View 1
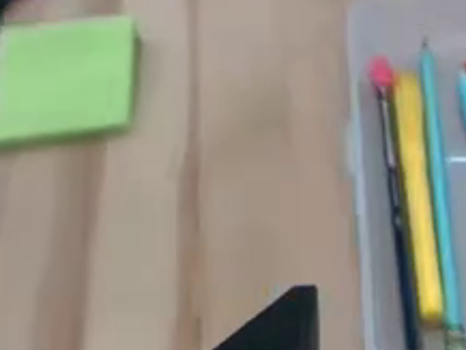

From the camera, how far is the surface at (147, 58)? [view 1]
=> 40.7 cm
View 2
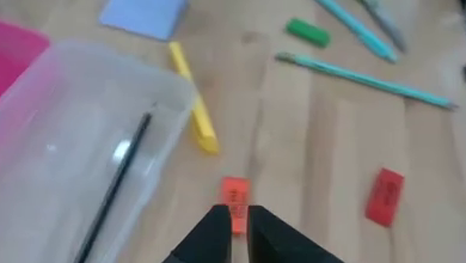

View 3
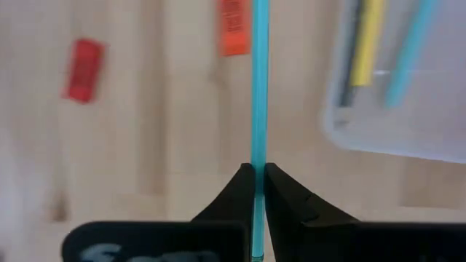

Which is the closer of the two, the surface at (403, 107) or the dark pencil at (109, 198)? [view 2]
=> The dark pencil at (109, 198)
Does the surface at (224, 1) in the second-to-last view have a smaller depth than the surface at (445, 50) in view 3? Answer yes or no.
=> No
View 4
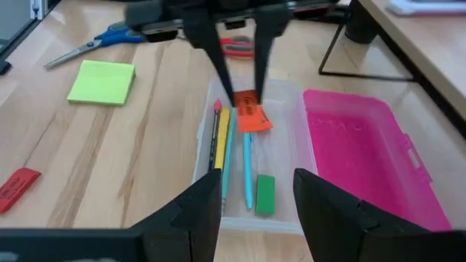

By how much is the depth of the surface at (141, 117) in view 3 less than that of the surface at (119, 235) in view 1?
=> 13.3 cm
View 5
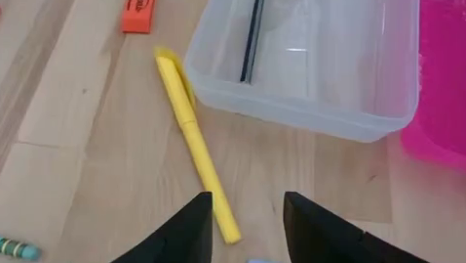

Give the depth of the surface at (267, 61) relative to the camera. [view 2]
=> 40.0 cm
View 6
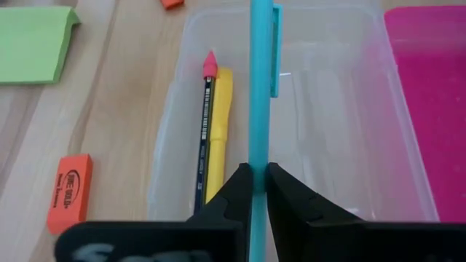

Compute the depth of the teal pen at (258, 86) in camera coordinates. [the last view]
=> 10.1 cm
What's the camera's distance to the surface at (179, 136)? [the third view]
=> 19.5 cm
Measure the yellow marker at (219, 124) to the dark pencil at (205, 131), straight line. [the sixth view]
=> 1.0 cm
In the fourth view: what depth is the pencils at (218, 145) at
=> 31.4 cm
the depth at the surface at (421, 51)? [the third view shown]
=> 17.0 cm
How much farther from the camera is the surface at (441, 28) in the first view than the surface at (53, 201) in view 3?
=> 14.3 cm
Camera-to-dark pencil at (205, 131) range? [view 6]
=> 16.0 cm
